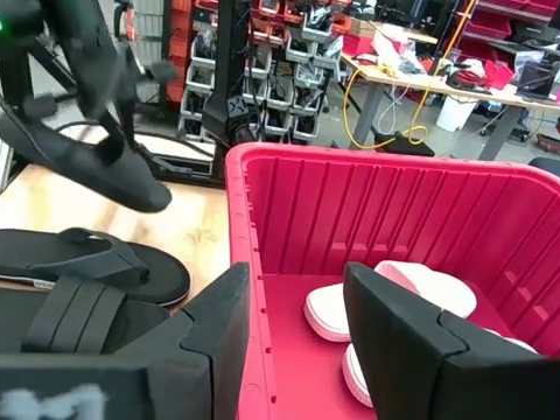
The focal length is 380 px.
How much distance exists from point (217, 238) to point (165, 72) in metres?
0.27

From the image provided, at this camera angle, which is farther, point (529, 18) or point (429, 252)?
point (529, 18)

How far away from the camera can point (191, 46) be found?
7.133 ft

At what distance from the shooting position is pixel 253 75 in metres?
2.13

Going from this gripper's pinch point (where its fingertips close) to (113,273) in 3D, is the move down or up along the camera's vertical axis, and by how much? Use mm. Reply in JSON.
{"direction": "down", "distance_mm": 56}

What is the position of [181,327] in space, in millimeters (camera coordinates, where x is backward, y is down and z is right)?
(-65, 21, -17)

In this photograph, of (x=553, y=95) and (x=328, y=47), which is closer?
(x=328, y=47)

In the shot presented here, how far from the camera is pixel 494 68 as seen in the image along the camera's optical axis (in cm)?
253.3

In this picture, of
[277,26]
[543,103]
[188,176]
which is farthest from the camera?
[543,103]

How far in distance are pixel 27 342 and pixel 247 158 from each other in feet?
0.95

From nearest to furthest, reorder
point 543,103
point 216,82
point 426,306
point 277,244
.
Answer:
point 426,306 → point 277,244 → point 216,82 → point 543,103

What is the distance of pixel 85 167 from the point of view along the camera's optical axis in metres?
0.44

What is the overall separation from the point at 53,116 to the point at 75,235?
0.537ft

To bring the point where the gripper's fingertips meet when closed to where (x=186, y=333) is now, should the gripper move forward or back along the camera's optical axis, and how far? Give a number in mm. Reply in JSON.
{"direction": "back", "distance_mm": 46}

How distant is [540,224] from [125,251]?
53.9 centimetres

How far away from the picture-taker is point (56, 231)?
0.53 m

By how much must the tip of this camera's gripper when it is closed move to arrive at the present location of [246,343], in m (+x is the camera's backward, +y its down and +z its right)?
(0.019, 0.013, -0.012)

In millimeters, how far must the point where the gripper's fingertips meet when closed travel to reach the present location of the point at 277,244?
414

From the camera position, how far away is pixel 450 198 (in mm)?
526

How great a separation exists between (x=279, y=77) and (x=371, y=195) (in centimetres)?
184.5

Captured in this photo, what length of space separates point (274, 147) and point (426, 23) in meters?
4.00

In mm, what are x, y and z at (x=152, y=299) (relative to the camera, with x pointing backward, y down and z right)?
(-455, 110, -158)

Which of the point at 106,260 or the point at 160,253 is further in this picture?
the point at 160,253

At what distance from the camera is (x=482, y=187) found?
1.710 ft

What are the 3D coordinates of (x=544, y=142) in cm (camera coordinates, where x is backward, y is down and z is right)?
(-365.9, -62.9, 247.2)

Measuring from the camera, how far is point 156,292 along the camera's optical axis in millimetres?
464

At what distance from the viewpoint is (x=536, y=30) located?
357.3 centimetres
